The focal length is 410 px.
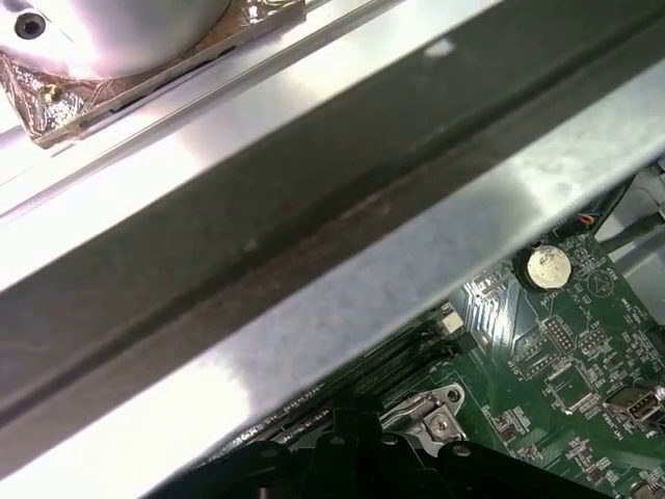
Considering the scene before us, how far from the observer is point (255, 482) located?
0.309 feet

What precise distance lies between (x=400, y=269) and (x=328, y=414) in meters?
0.156

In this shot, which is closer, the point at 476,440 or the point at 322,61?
the point at 476,440

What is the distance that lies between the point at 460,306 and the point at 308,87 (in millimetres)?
138

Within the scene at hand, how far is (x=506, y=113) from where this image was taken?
3.5cm

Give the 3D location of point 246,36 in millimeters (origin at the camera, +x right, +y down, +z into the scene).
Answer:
(-47, -119, 223)

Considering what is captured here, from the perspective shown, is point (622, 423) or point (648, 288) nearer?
point (622, 423)

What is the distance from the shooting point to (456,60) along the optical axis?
0.114ft

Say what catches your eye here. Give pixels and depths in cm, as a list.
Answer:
- coin cell battery [547,266]: 18.2 cm
- bright case rail [344,260]: 3.3 cm

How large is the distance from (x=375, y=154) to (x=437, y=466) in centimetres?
8.9

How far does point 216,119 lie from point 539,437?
0.715ft

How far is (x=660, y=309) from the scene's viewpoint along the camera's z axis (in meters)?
0.200

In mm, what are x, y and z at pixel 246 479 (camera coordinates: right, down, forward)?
(-20, 52, 94)

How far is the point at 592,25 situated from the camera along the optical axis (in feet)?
0.117

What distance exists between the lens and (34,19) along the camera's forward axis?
0.190 m

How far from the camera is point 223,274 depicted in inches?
1.26

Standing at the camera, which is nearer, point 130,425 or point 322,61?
point 130,425

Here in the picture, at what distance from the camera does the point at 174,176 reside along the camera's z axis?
213 mm
